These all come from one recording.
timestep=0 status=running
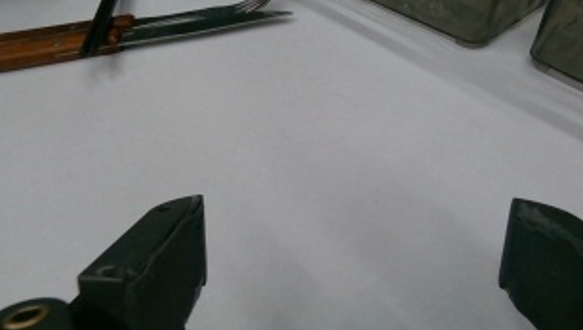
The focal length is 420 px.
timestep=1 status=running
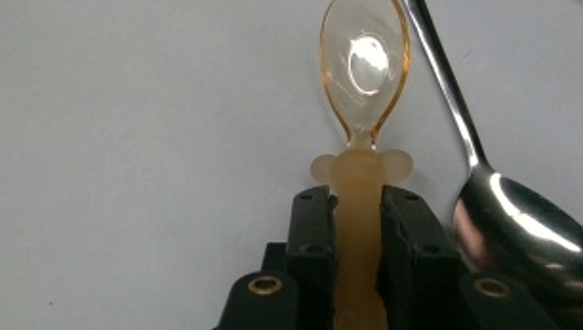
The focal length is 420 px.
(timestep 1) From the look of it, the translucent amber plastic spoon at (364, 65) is 11.2 cm from the camera.
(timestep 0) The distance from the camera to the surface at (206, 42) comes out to 26.0 cm.
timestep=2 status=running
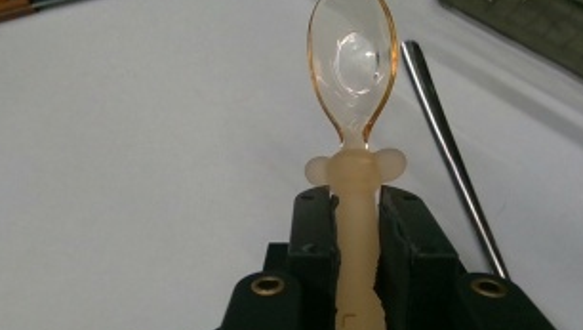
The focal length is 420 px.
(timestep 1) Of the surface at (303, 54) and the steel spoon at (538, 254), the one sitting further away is the surface at (303, 54).
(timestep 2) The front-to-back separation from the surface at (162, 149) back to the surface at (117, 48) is 4.2 cm.
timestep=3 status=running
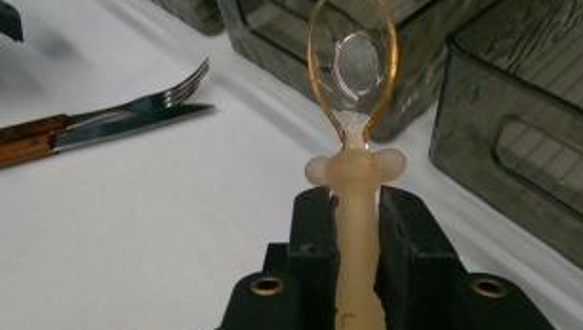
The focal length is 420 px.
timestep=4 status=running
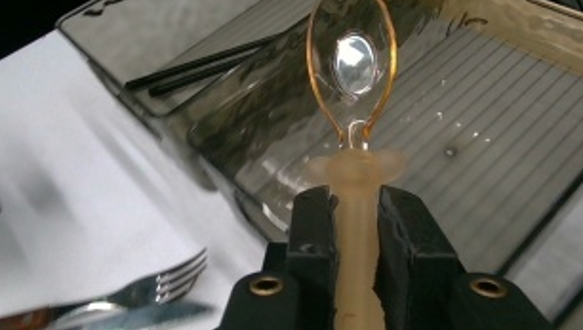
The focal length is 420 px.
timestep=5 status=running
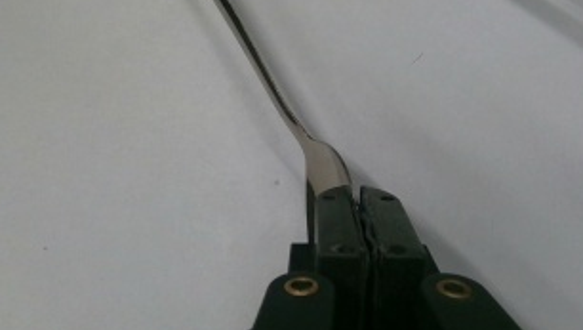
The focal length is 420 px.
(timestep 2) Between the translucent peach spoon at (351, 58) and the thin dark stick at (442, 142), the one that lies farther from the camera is the thin dark stick.
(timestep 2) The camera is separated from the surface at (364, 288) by 8.2 cm.
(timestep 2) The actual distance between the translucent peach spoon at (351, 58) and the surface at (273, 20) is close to 13.3 cm.
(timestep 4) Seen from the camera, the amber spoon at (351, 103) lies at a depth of 11.0 cm.
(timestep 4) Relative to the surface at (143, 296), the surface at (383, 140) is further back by 3.9 cm.
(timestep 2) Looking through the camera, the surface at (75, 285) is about 16.6 cm away.
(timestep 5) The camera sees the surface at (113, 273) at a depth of 13.0 cm.
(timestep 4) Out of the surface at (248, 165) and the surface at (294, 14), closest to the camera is the surface at (248, 165).
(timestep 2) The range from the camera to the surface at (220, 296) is 15.4 cm.
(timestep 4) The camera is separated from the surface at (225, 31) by 39.5 cm.
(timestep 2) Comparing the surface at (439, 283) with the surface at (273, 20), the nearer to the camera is the surface at (439, 283).
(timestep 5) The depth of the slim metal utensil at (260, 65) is 15.8 cm.
